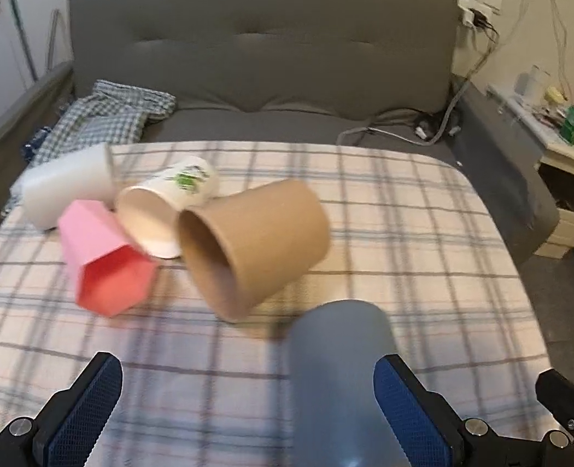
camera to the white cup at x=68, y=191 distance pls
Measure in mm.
The white cup at x=68, y=191 sits about 266 mm away.
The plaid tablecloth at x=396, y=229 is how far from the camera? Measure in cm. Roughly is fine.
33 cm or so.
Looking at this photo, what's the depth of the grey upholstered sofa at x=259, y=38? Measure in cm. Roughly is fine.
Looks like 81 cm.
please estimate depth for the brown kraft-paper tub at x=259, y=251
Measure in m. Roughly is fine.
I'd estimate 0.20 m.
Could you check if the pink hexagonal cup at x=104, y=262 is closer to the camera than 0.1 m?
No.
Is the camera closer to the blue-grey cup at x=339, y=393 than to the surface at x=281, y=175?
Yes.
